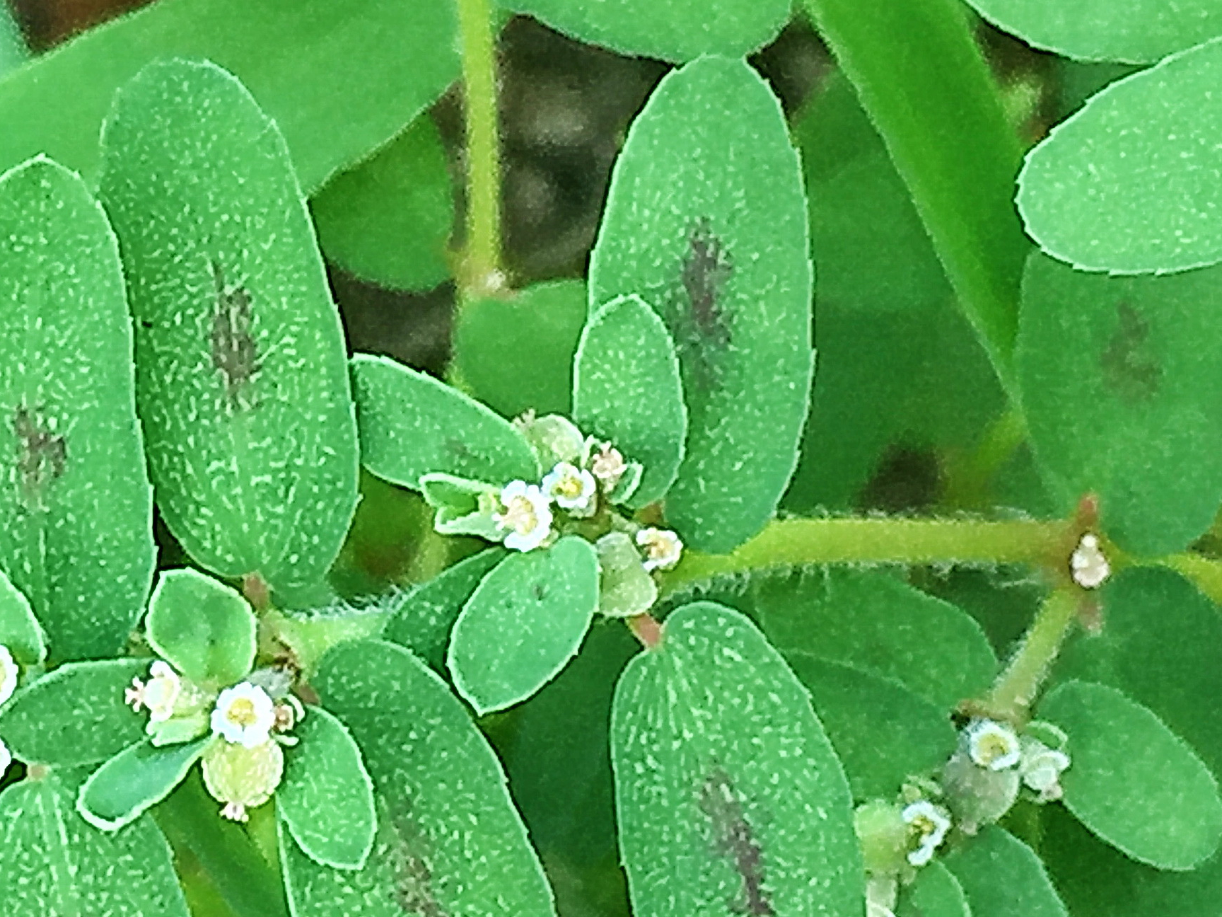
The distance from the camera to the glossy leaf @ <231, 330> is 7 cm.
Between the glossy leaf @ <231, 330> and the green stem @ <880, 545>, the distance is 2 cm.
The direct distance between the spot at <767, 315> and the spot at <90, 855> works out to 2 cm.
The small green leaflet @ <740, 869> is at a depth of 7 cm.
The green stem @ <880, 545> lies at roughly 8 cm from the camera.
